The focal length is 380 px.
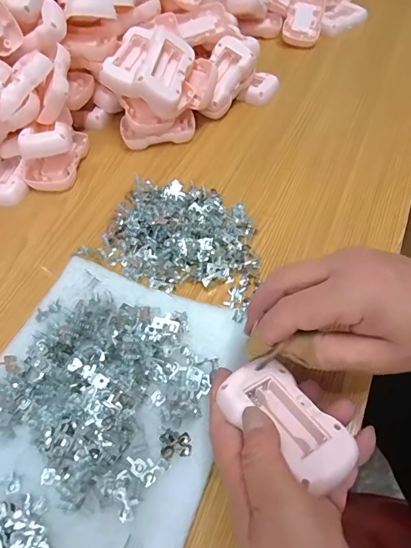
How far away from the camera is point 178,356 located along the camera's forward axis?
298 mm

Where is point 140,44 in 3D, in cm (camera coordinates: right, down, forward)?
(-7.5, -26.6, 44.3)

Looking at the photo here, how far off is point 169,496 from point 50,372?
0.404 feet

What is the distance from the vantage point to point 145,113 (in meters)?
0.446

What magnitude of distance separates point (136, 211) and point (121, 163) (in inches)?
3.89

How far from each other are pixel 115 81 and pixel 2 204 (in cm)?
18.3

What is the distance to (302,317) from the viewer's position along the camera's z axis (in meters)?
0.222

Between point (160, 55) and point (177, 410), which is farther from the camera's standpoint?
point (160, 55)

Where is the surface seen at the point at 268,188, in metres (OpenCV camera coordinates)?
(0.069, -0.094, 0.420)

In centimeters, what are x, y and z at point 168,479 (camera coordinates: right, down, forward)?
(-2.4, 13.5, 25.2)

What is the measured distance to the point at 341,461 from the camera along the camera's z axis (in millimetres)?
216

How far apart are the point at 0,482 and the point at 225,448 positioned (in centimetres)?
15.5

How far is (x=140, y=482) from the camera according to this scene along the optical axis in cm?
25.0

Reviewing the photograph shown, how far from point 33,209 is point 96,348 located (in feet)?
0.663

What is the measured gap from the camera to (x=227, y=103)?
482 mm

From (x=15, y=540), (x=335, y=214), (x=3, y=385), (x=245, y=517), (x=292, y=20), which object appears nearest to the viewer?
(x=245, y=517)

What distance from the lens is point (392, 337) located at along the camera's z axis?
8.42 inches

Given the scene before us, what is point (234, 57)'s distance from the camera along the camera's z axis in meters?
0.477

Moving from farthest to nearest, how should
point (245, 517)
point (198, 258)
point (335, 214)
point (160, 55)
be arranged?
point (160, 55) > point (335, 214) > point (198, 258) > point (245, 517)

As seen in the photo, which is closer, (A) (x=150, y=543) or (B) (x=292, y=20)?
(A) (x=150, y=543)

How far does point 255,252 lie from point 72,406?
0.202 metres

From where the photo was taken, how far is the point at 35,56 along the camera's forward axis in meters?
0.405

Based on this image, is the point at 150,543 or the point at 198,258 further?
the point at 198,258
